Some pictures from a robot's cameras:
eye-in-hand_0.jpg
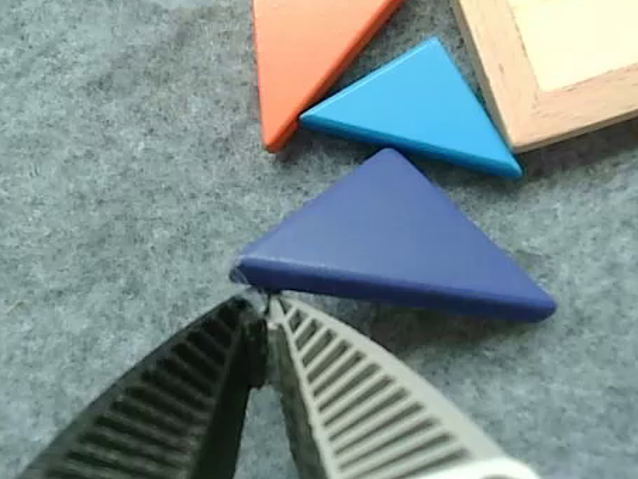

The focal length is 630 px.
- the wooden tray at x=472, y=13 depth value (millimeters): 134
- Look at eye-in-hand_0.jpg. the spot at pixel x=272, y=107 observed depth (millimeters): 138
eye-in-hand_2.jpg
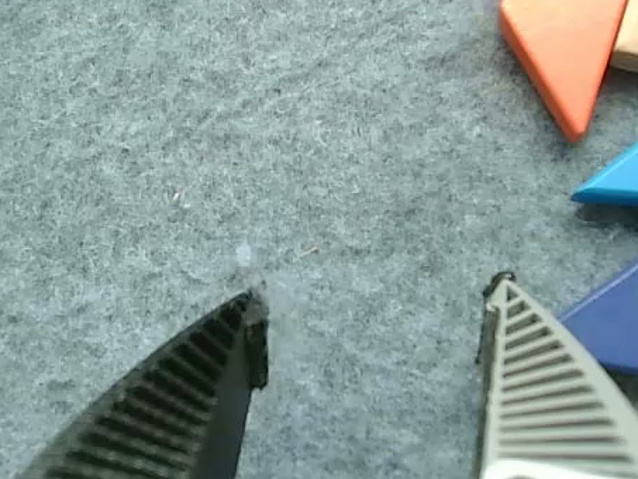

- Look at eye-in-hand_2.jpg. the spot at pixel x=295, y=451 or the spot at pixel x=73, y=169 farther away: spot at pixel x=73, y=169
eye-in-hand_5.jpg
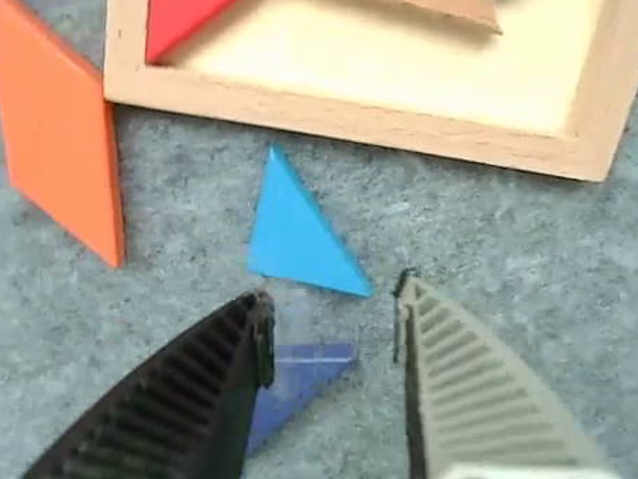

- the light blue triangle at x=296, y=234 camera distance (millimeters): 163
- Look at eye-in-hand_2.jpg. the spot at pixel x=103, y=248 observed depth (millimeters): 168
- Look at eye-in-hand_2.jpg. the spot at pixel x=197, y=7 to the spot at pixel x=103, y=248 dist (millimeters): 71
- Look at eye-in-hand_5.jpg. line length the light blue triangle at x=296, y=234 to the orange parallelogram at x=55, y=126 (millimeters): 64
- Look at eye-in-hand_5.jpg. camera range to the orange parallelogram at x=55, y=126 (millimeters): 150
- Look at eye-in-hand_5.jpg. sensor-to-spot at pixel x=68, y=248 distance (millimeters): 174
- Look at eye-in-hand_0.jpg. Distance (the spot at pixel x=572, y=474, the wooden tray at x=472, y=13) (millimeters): 97
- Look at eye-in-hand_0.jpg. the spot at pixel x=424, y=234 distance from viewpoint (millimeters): 122
